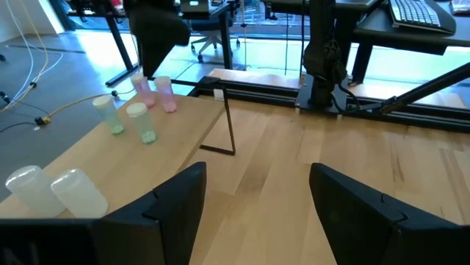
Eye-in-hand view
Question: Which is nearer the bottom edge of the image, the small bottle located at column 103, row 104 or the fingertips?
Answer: The fingertips

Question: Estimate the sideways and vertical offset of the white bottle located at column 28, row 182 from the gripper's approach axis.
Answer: Left by 0.232 m, down by 0.077 m

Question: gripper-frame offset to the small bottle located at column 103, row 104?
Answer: Left by 0.212 m, down by 0.023 m, forward by 0.253 m

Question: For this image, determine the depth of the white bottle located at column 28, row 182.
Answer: 0.249 m

